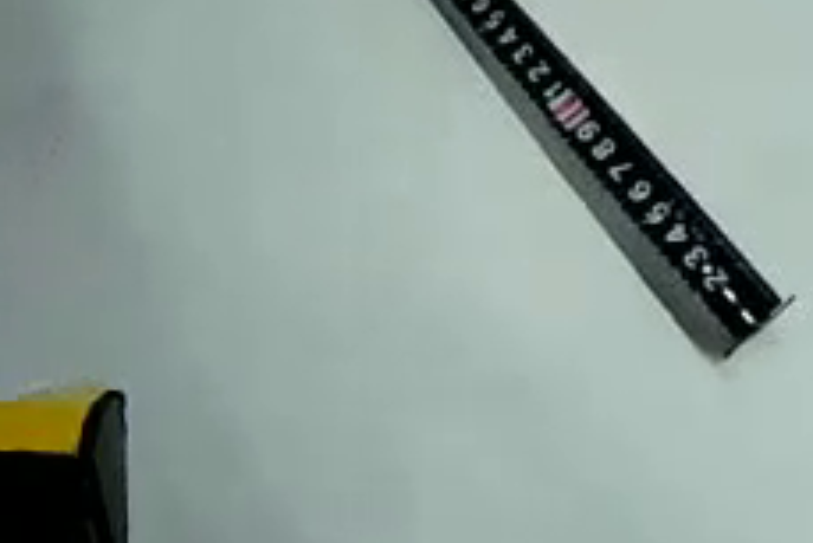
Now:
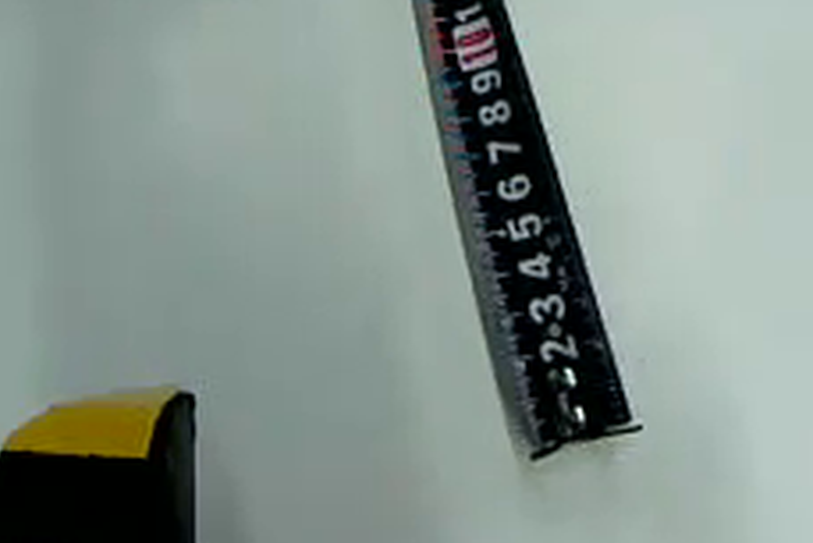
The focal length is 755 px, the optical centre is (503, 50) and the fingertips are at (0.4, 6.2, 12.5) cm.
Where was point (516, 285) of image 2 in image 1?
[670, 251]
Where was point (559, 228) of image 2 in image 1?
[681, 204]
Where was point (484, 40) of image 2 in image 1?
[574, 104]
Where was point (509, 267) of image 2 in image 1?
[661, 242]
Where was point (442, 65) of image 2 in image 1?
[552, 132]
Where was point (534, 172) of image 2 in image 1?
[648, 175]
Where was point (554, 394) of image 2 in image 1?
[726, 308]
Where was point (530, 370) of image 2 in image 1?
[705, 300]
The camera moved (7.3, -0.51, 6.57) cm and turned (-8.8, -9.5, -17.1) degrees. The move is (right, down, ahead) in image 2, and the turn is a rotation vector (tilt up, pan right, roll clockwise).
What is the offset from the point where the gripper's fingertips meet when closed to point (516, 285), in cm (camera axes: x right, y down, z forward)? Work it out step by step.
Same point in image 1: (670, 251)
Lens distortion: small
Without the rotation = (670, 251) rotated by (8.8, 9.5, 17.1) degrees = (746, 197)
Parallax in x = 746 - 516 = 230 px
Pixels from centre = 746 - 503 = 243 px
Depth = (focal length × move right - pixels from centre × move ahead) / parallax = (755 × 7.3 - 243 × 6.57) / 230 = (5511.5 - 1596.51) / 230 = 3914.99 / 230 = 17.0 cm
Right of the camera ≈ 0.3 cm
Down from the camera ≈ 5.5 cm
From the fingertips = (right, down, depth) - fingertips = (0.3, 5.5, 17.0) - (0.4, 6.2, 12.5) = (-0.1, -0.7, 4.5) cm
Is that point where the fingertips would close? no
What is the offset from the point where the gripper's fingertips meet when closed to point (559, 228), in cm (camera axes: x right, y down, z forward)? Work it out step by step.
Same point in image 1: (681, 204)
Lens distortion: small
Without the rotation = (681, 204) rotated by (8.8, 9.5, 17.1) degrees = (773, 157)
Parallax in x = 773 - 559 = 214 px
Pixels from centre = 773 - 503 = 270 px
Depth = (focal length × move right - pixels from centre × move ahead) / parallax = (755 × 7.3 - 270 × 6.57) / 214 = (5511.5 - 1773.9) / 214 = 3737.6 / 214 = 17.5 cm
Right of the camera = (x - centre x) × depth / focal length = (559 - 503) × 17.5 / 755 = 1.3 cm
Down from the camera = (y - centre y) × depth / focal length = (228 - 50) × 17.5 / 755 = 4.1 cm
From the fingertips = (right, down, depth) - fingertips = (1.3, 4.1, 17.5) - (0.4, 6.2, 12.5) = (0.9, -2.1, 5.0) cm
Is that point where the fingertips would close? no
